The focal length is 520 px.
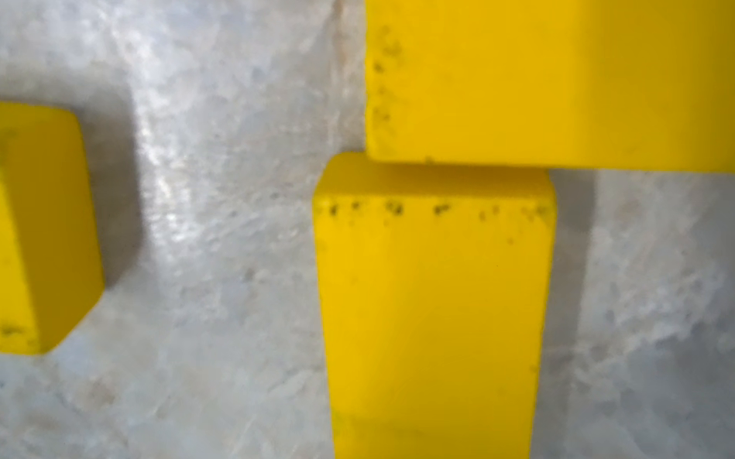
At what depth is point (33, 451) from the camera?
11.1cm

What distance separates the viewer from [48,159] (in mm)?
74

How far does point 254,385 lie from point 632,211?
7.0 cm

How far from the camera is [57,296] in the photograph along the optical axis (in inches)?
3.17

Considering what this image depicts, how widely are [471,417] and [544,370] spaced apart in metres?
0.022

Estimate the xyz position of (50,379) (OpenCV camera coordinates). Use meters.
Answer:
(-0.055, 0.024, 0.102)

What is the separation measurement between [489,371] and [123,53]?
6.4cm

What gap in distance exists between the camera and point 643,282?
80mm

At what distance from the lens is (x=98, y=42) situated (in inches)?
2.93

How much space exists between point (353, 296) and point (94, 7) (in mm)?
49

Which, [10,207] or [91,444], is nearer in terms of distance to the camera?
[10,207]

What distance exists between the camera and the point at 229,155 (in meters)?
0.079

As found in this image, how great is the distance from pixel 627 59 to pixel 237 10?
0.161 ft

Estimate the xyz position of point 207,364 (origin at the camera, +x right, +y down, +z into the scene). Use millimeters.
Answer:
(-27, 22, 97)

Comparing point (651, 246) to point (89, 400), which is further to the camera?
point (89, 400)

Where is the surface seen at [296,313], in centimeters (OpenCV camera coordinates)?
(-1.1, 1.3, 9.0)

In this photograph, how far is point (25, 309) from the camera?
0.247ft

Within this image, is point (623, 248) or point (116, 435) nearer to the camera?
point (623, 248)

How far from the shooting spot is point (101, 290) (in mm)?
90

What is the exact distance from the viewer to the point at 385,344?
71 mm
